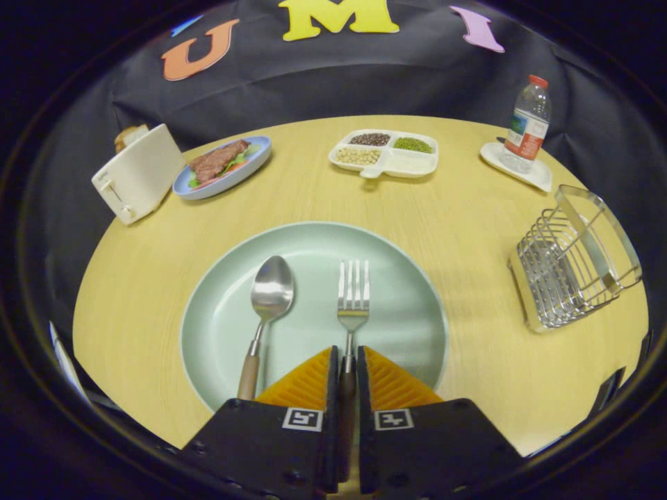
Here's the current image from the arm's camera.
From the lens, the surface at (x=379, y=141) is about 0.334 metres away.
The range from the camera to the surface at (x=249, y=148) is 0.378 metres.
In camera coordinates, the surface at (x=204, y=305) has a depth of 0.166 metres.
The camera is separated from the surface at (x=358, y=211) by 0.242 metres.
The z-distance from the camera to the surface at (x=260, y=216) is 0.260 metres.
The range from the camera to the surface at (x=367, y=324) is 0.155 metres.
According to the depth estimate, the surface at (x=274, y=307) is 0.167 metres from the camera.
